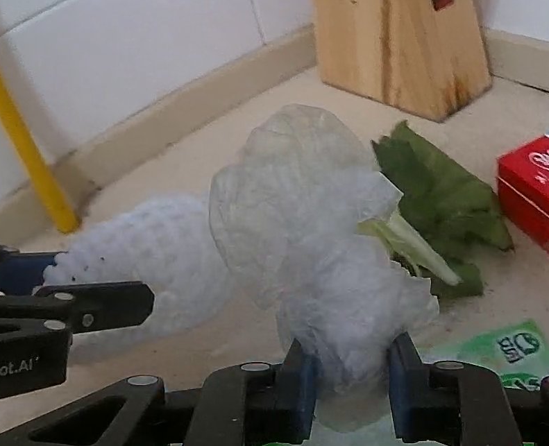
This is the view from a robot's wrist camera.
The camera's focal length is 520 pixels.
Please identify which of the spot at pixel (527,200) and the spot at pixel (121,152) is nearest the camera. Answer in a sentence.
Of the spot at pixel (527,200) and the spot at pixel (121,152), the lower depth value goes to the spot at pixel (527,200).
Can you tell how far the spot at pixel (418,126) is from the camera? Answer in m. Tell me briefly.
The depth of the spot at pixel (418,126) is 0.401 m.
Which is closer: the spot at pixel (475,263), the plastic wrap at pixel (314,227)? Answer in a sentence.
Of the spot at pixel (475,263) and the plastic wrap at pixel (314,227), the camera is closer to the plastic wrap at pixel (314,227).
Which of the spot at pixel (246,32) and the spot at pixel (111,40) is the camera farther from? Answer in a sentence.
As for the spot at pixel (246,32) and the spot at pixel (111,40), the farther away is the spot at pixel (246,32).
